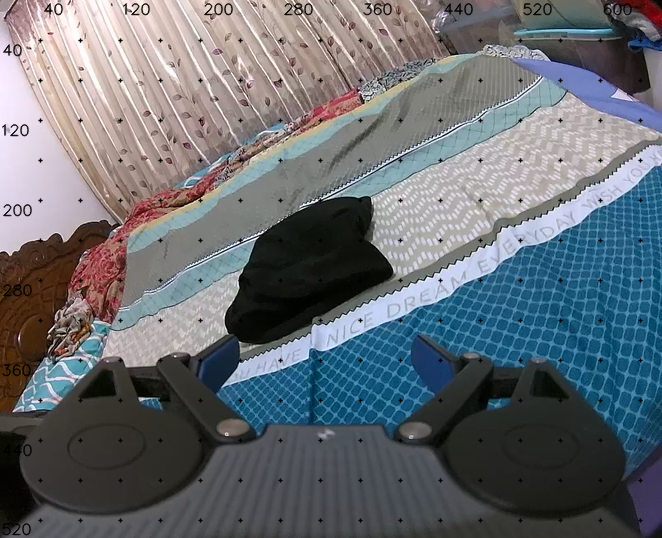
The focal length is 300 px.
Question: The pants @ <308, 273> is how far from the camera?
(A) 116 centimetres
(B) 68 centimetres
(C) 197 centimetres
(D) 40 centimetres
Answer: (D) 40 centimetres

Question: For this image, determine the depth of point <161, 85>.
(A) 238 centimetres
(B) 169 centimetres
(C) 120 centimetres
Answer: (C) 120 centimetres

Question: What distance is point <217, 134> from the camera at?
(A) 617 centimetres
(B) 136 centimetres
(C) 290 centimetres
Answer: (B) 136 centimetres

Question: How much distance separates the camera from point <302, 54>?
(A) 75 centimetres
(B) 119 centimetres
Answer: (B) 119 centimetres

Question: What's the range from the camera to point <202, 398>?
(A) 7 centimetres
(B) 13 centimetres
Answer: (A) 7 centimetres

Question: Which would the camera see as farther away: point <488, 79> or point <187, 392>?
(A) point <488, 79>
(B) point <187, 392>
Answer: (A) point <488, 79>

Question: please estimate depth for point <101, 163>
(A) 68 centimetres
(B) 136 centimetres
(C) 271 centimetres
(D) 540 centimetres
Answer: (B) 136 centimetres

